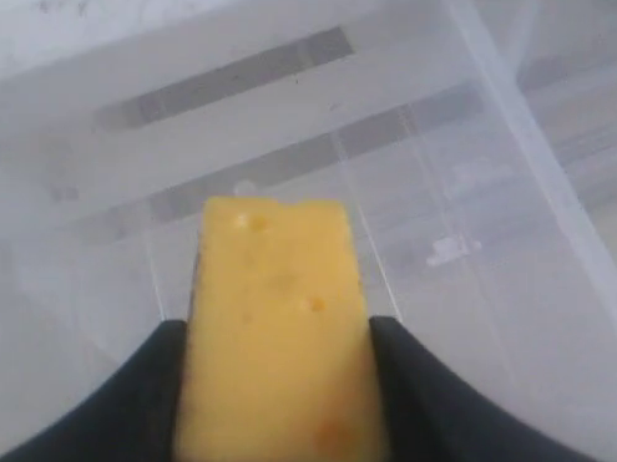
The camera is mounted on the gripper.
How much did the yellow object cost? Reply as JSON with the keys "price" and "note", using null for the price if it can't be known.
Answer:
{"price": null, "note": "The photo doesn't show what the yellow object cost."}
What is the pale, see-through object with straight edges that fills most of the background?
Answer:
It looks like a clear plastic container or bin.
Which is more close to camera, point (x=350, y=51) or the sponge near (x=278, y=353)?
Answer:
The sponge near (x=278, y=353)
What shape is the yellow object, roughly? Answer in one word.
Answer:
Rectangular
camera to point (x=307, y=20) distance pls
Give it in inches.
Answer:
~5.8 inches
